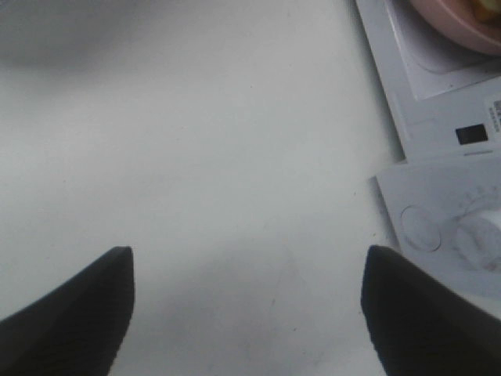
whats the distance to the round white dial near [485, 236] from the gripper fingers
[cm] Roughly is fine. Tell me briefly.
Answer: Estimated at 17 cm.
